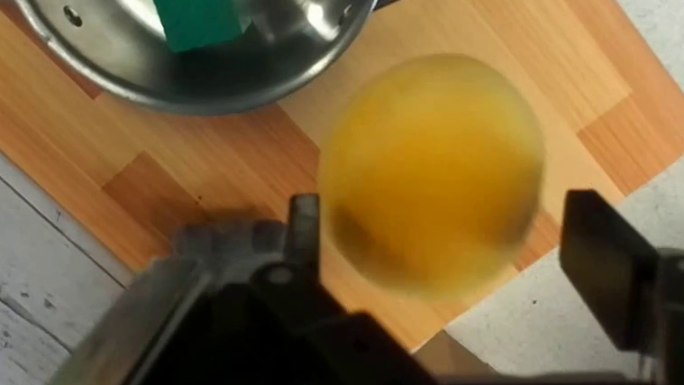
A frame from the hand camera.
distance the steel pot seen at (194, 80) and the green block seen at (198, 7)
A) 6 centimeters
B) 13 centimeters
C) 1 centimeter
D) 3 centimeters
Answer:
D
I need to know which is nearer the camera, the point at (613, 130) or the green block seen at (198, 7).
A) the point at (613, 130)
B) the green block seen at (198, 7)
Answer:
B
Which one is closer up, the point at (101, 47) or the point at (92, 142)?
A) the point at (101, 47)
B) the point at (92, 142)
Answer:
A
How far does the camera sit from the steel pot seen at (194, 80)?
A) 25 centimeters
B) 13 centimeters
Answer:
A
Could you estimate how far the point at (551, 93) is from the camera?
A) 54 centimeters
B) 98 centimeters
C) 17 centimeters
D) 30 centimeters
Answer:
D
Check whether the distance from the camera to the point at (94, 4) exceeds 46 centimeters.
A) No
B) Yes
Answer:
A
